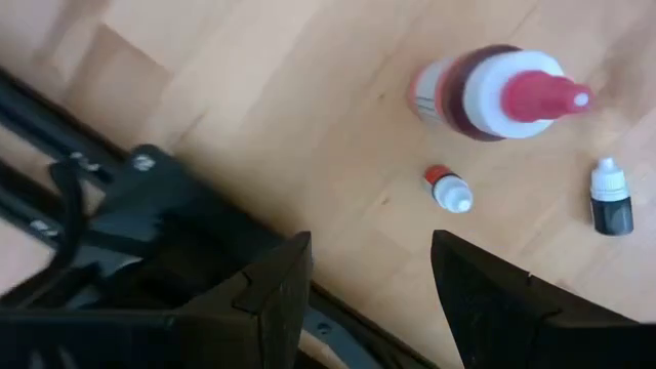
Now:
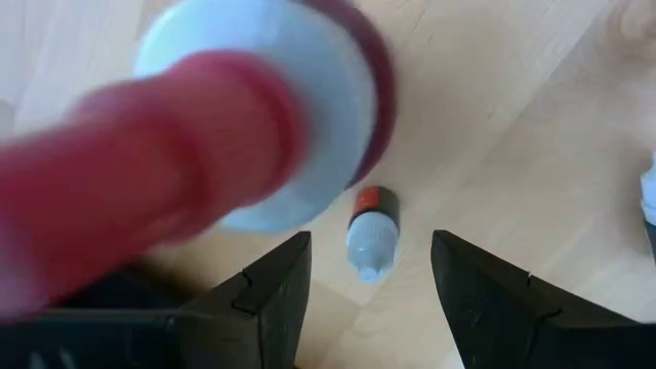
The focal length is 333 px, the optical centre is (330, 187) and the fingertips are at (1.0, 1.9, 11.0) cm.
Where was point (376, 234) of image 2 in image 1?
[457, 188]
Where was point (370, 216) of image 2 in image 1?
[450, 177]
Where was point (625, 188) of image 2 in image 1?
[583, 178]
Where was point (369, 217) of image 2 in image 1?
[449, 178]
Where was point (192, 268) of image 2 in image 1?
[288, 217]
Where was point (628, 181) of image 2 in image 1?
[585, 174]
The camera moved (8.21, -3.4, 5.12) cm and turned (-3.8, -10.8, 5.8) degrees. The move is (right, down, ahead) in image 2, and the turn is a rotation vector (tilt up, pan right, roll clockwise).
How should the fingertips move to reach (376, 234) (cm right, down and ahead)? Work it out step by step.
Match in image 1: (457, 188)
Lens distortion: small
Corrected for the turn = (457, 188) rotated by (3.8, 10.8, -5.8) degrees = (534, 147)
Shift in x = 534 − 376 = 158 px
Pixels from centre = 534 − 330 = 204 px
Depth = (focal length × move right − pixels from centre × move ahead) ÷ shift = (333 × 8.21 − 204 × 5.12) ÷ 158 = (2733.93 − 1044.48) ÷ 158 = 1689.45 ÷ 158 = 10.7 cm
Right of the camera = (x − centre x) × depth ÷ focal length = (376 − 330) × 10.7 ÷ 333 = 1.5 cm
Down from the camera = (y − centre y) × depth ÷ focal length = (234 − 187) × 10.7 ÷ 333 = 1.5 cm
Offset = (right, down, depth) − fingertips = (1.5, 1.5, 10.7) − (1.0, 1.9, 11.0) = (0.5, -0.4, -0.3) cm
Would the fingertips close on that exact spot? yes
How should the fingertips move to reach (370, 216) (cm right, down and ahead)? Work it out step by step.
Match in image 1: (450, 177)
Lens distortion: small
Corrected for the turn = (450, 177) rotated by (3.8, 10.8, -5.8) degrees = (525, 136)
Shift in x = 525 − 370 = 155 px
Pixels from centre = 525 − 330 = 195 px
Depth = (focal length × move right − pixels from centre × move ahead) ÷ shift = (333 × 8.21 − 195 × 5.12) ÷ 155 = (2733.93 − 998.4) ÷ 155 = 1735.53 ÷ 155 = 11.2 cm
Right of the camera = (x − centre x) × depth ÷ focal length = (370 − 330) × 11.2 ÷ 333 = 1.3 cm
Down from the camera = (y − centre y) × depth ÷ focal length = (216 − 187) × 11.2 ÷ 333 = 1.0 cm
Offset = (right, down, depth) − fingertips = (1.3, 1.0, 11.2) − (1.0, 1.9, 11.0) = (0.3, -0.9, 0.2) cm
Would the fingertips close on that exact spot? maybe
